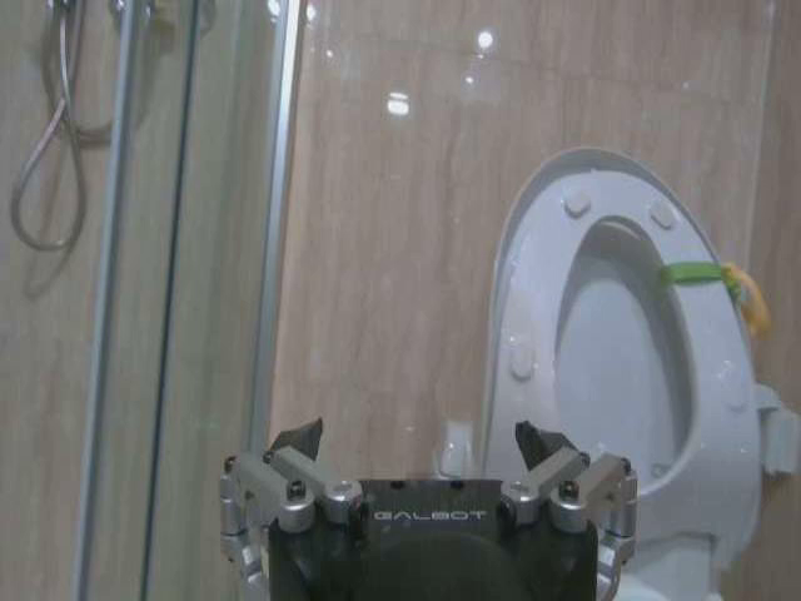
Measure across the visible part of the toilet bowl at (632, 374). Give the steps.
True span ≈ 37.0 cm
Edges: (489, 361), (757, 387)
Span in the image = √((757 - 489)² + (387 - 361)²) = 269 px
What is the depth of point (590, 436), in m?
0.628
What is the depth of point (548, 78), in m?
0.948
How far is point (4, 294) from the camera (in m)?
0.878
